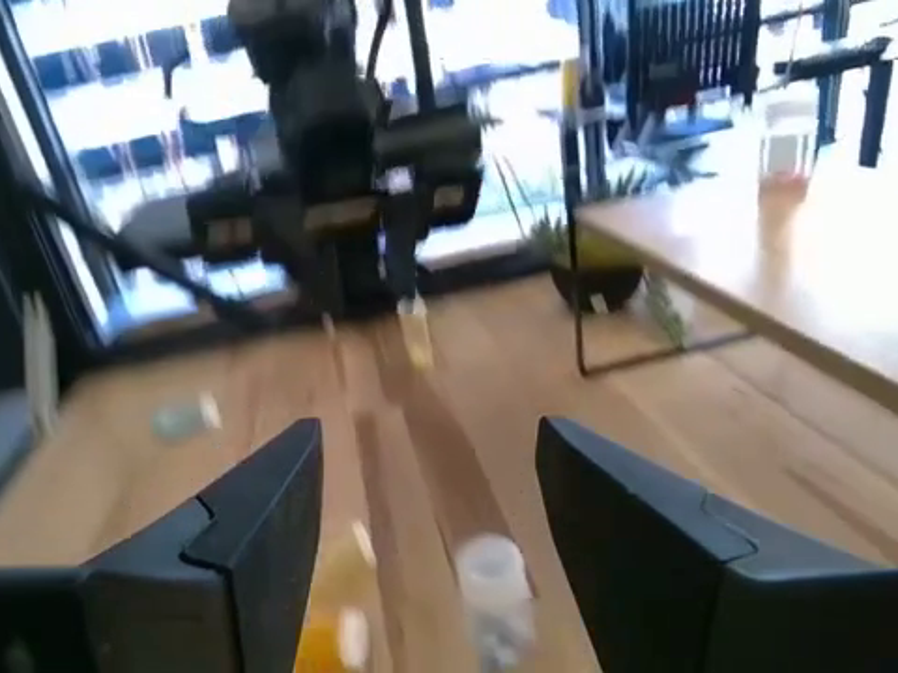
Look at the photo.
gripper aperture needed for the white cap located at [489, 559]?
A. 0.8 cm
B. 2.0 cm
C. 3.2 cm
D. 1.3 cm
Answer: C. 3.2 cm
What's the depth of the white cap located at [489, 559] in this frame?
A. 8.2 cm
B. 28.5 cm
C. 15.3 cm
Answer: B. 28.5 cm
